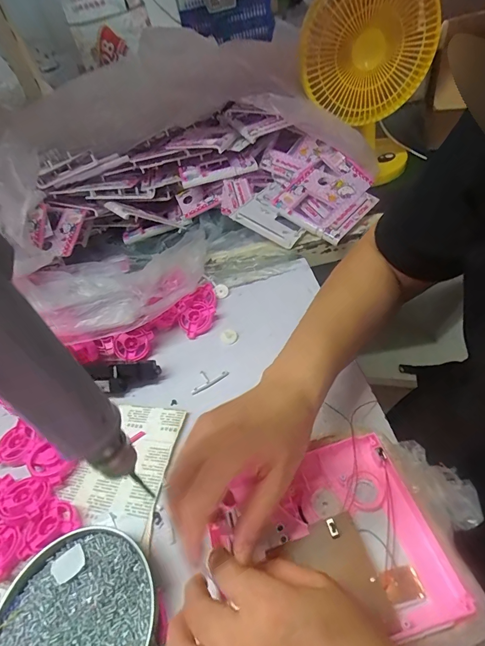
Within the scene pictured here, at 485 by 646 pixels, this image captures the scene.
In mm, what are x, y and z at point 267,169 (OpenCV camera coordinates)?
(47, -288, 678)

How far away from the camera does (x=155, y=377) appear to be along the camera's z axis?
0.462 meters

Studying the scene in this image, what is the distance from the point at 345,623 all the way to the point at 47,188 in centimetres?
71.3

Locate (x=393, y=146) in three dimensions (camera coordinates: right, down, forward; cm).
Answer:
(32.5, -38.0, 78.0)

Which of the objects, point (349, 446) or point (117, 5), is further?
point (117, 5)

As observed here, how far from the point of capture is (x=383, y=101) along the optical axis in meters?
0.631

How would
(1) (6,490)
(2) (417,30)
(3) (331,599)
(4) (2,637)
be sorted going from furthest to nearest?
(2) (417,30)
(1) (6,490)
(4) (2,637)
(3) (331,599)

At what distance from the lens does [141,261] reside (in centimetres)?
63.2

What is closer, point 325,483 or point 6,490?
point 325,483

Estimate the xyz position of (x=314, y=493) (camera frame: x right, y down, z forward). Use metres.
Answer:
(0.061, 0.146, 0.310)

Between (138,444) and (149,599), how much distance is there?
14.5 cm

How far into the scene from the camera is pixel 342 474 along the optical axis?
12.43 inches

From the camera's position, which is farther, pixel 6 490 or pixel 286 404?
pixel 6 490

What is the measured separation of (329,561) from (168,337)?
34.7 cm

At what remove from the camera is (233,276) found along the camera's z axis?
583mm

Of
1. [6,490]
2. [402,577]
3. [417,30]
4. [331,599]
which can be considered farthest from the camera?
[417,30]

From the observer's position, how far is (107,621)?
0.959 ft

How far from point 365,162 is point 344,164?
0.152 feet

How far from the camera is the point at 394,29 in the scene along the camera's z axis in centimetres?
55.9

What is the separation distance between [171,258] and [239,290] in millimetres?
117

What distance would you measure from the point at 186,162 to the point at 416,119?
506 mm

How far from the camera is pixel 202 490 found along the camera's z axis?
0.218 meters

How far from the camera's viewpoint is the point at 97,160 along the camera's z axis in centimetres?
64.2
